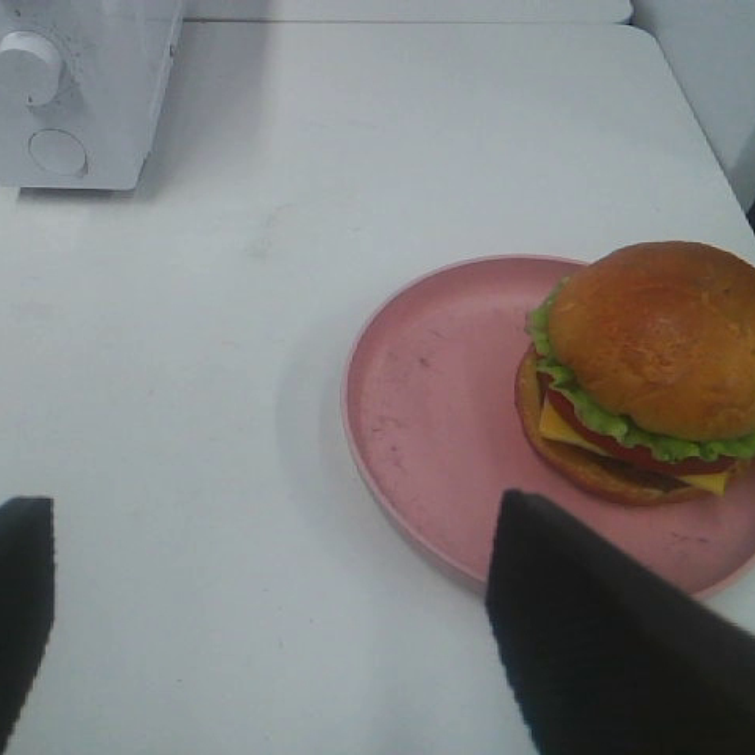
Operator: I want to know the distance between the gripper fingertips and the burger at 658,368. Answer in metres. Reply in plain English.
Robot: The separation between the fingertips and the burger at 658,368 measures 0.248 meters.
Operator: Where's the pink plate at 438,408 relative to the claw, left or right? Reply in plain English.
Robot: From the hand's current position, the pink plate at 438,408 is to the right.
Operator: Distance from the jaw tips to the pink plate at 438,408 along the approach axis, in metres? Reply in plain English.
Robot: Projected onto the approach axis, the distance from the fingertips to the pink plate at 438,408 comes to 0.274 meters.
